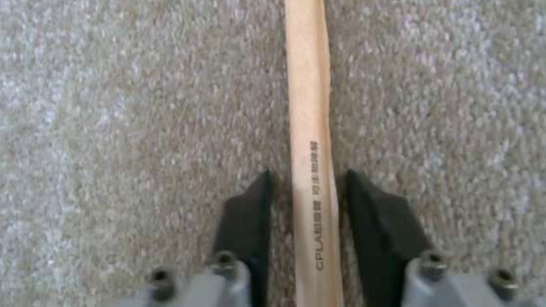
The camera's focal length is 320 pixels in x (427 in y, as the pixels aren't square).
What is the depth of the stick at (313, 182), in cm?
12.4
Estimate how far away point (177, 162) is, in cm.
14.9
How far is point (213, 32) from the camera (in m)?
0.16
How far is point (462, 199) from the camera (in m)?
0.13
